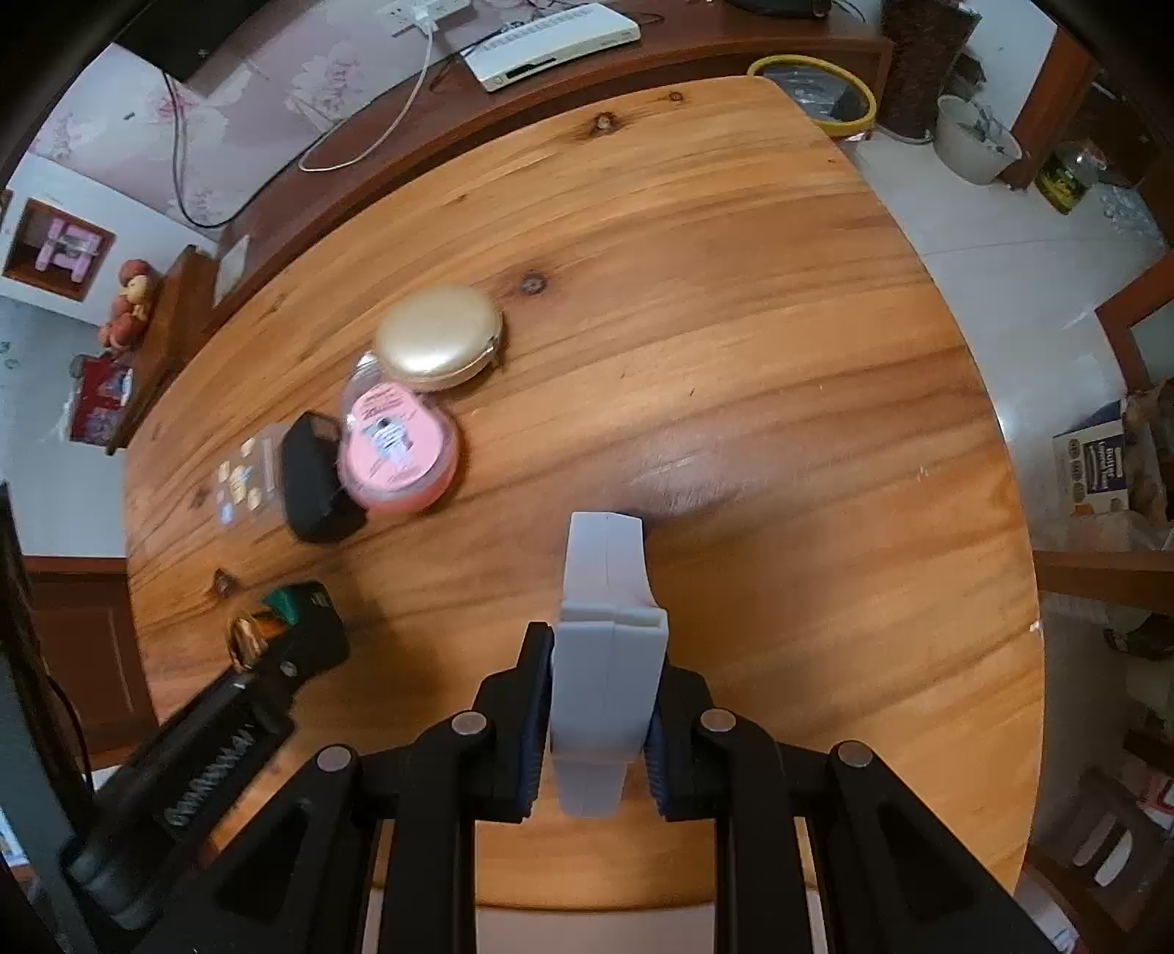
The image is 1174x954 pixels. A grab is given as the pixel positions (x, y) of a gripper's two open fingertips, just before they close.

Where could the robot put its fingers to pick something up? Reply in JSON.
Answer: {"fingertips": [[368, 349], [514, 362]]}

